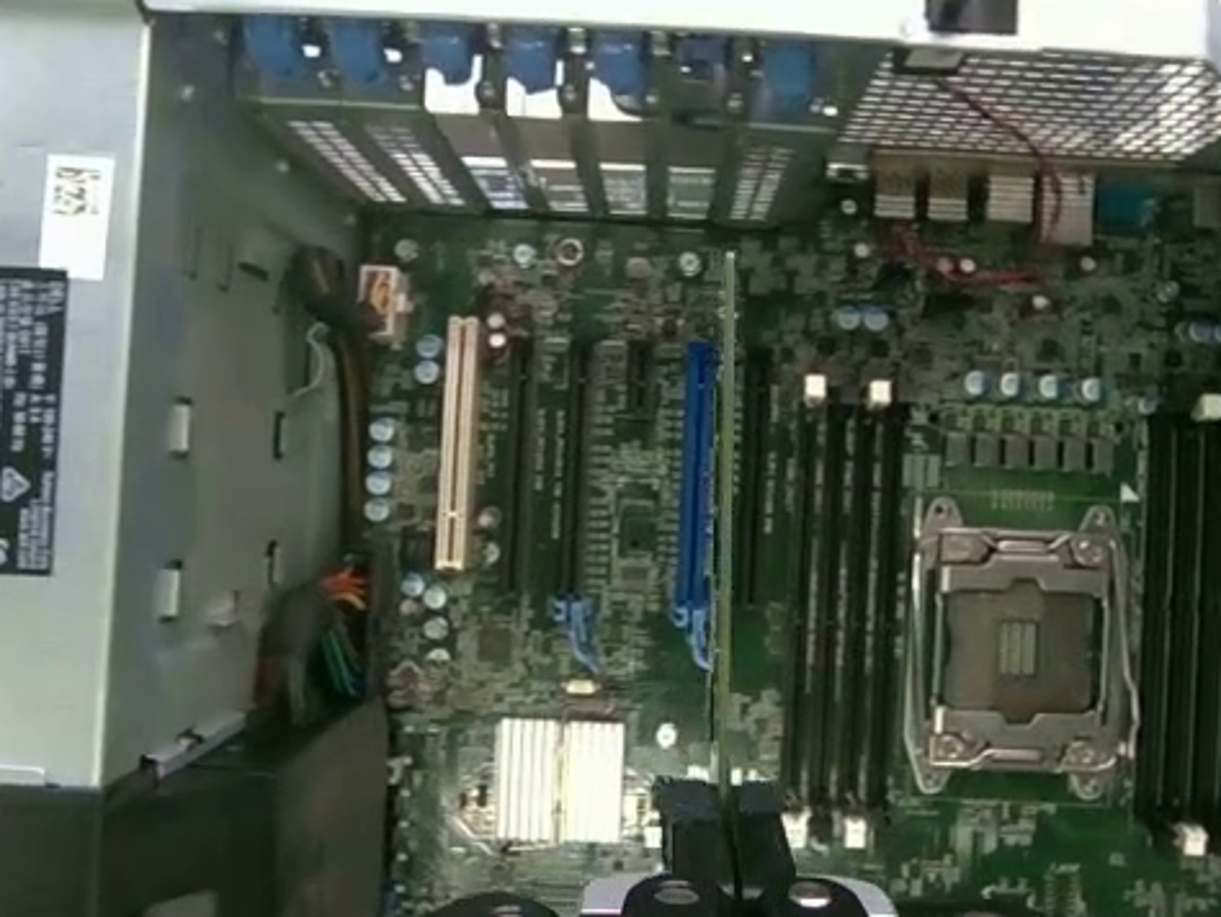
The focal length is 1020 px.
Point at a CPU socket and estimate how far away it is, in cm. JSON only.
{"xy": [1018, 629], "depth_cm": 35.3}
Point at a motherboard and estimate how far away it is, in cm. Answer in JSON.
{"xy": [864, 503], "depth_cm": 35.5}
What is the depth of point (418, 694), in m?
0.353
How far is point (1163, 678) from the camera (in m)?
0.354
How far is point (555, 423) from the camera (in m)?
0.357
